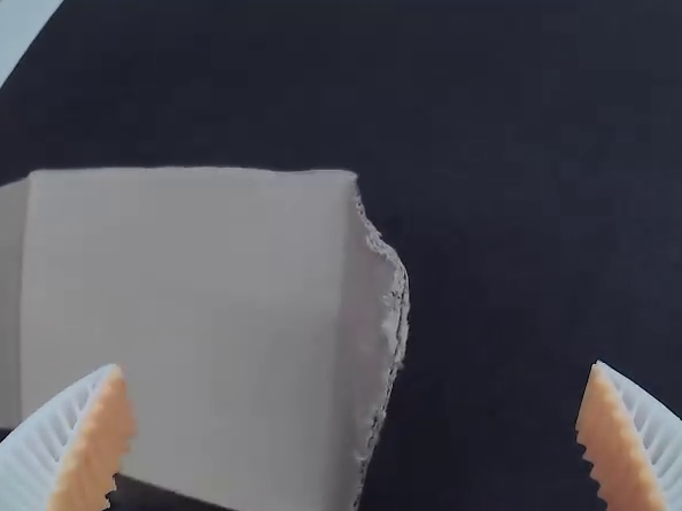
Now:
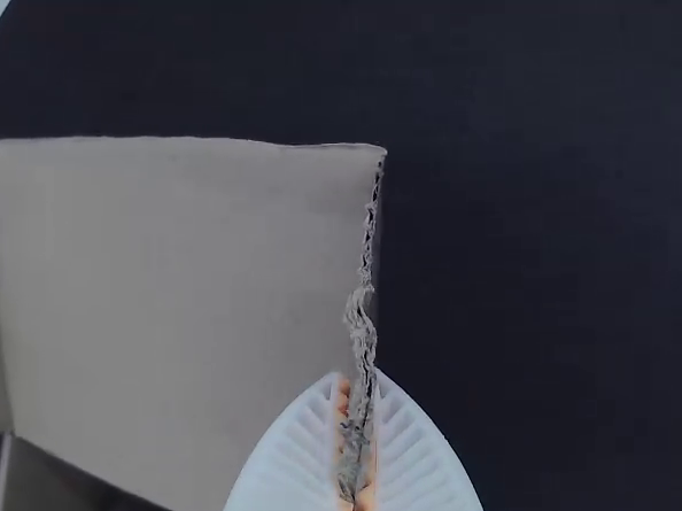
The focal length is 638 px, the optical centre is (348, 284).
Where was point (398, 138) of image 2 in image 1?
[367, 203]
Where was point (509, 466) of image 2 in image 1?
[464, 475]
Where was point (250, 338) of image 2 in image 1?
[246, 325]
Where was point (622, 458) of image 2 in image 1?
[568, 464]
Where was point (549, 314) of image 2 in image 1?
[496, 344]
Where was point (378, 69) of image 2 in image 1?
[350, 145]
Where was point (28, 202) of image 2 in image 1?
[59, 222]
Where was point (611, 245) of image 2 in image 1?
[551, 285]
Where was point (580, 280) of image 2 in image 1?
[523, 315]
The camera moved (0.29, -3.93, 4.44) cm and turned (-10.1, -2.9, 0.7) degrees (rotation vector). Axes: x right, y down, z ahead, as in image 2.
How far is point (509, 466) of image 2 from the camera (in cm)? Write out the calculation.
In image 1: (464, 475)
Lens distortion: too large to triangulate
Estimated depth ≈ 25.7 cm
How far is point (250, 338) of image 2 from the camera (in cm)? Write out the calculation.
In image 1: (246, 325)
Lens distortion: small
Without the rotation = (246, 325) rotated by (10.1, 2.9, -0.7) degrees = (278, 213)
Parallax in y = 213 - 338 = -125 px
Pixels from centre = 213 - 284 = -71 px
Depth = (focal length * move down - pixels from centre * move ahead) / parallax = (638 * (-3.93) - (-71) * 4.44) / (-125) = (-2507.34 - (-315.24)) / (-125) = -2192.1 / (-125) = 17.5 cm
